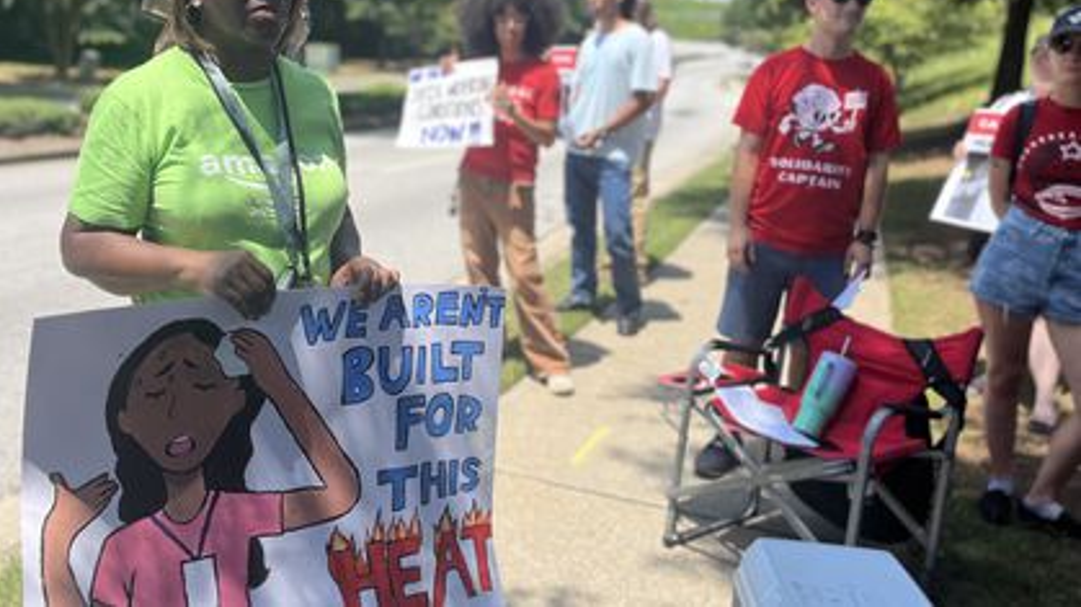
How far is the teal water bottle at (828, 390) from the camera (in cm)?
365.6
